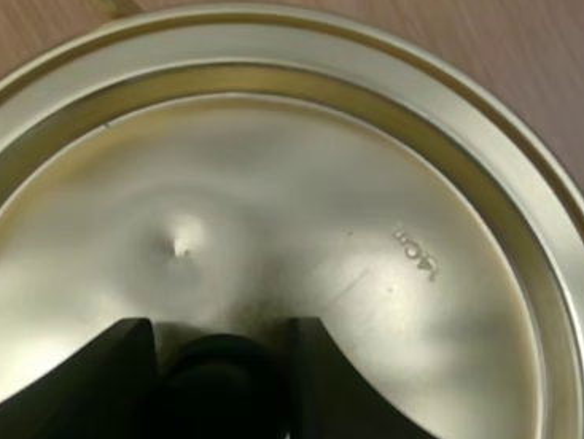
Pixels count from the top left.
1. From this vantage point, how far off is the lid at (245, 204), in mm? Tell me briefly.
Looking through the camera, the lid at (245, 204) is about 141 mm away.
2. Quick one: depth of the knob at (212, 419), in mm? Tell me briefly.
The estimated depth of the knob at (212, 419) from the camera is 115 mm.
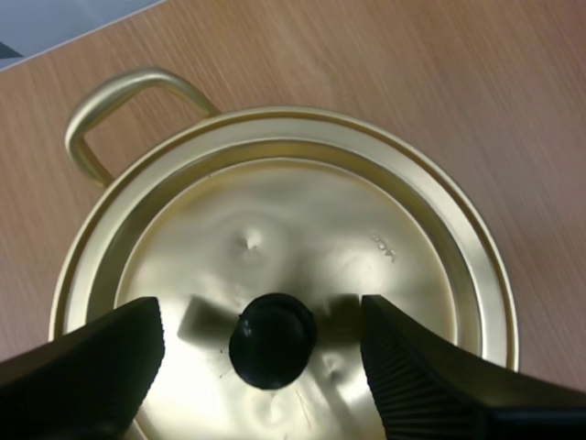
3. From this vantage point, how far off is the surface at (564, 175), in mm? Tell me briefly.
Looking through the camera, the surface at (564, 175) is about 203 mm away.
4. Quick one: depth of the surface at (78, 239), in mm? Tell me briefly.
The estimated depth of the surface at (78, 239) from the camera is 133 mm.
